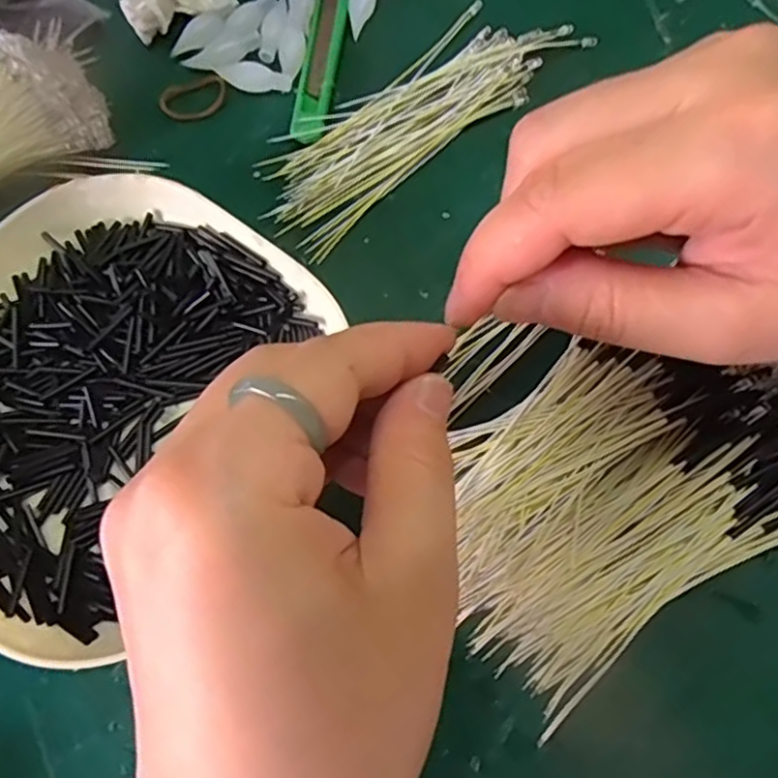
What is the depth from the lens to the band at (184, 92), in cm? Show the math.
Edges: (159, 107), (227, 88)
True span across the line of sight ≈ 2.8 cm
Span in the image = √((227 - 159)² + (107 - 88)²) = 71 px
Focal length ≈ 670 px
Distance from the camera = focal length × true span / span in the image = 670 × 2.8 / 71 = 26.4 cm
